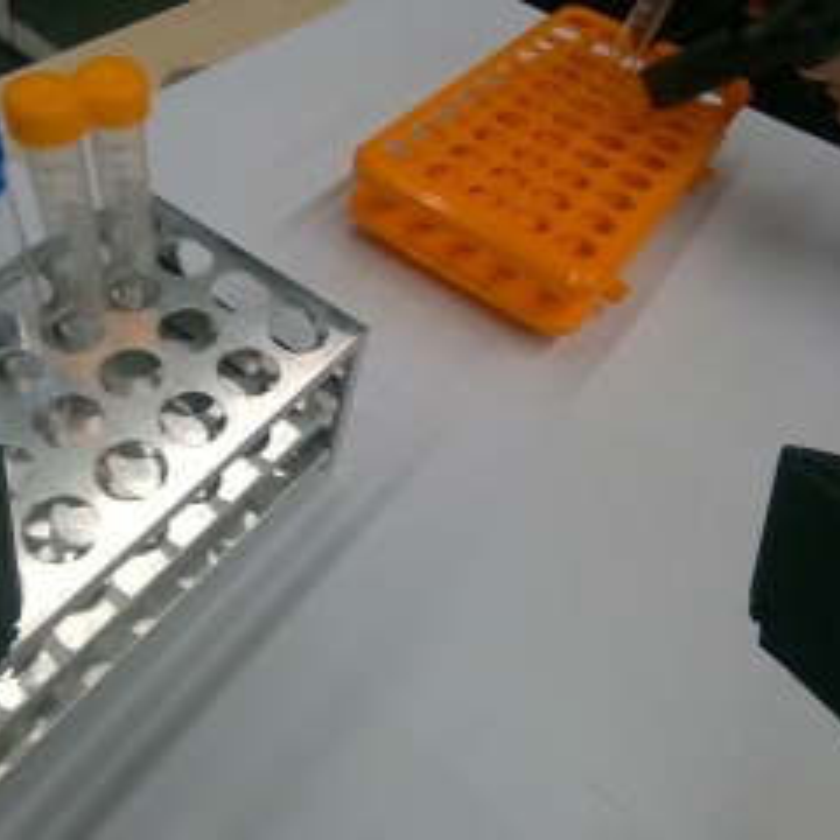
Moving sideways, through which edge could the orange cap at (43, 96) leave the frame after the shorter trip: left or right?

left

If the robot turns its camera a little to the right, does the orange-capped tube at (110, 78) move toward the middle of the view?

no

